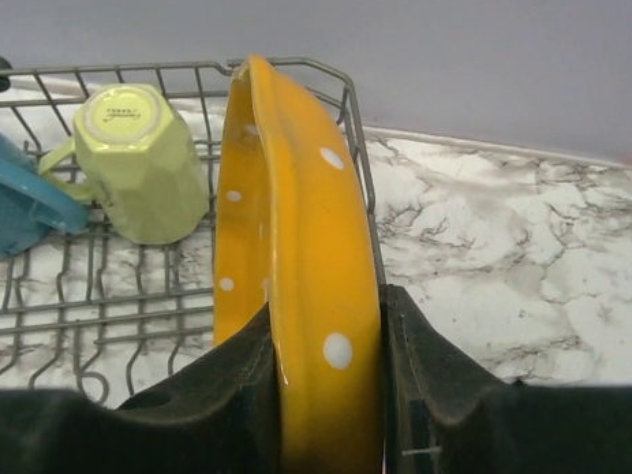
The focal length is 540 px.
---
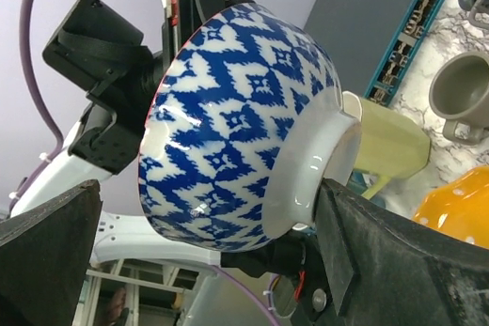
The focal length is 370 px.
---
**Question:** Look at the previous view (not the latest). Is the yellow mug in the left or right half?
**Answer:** left

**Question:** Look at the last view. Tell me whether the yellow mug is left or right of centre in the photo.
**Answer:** right

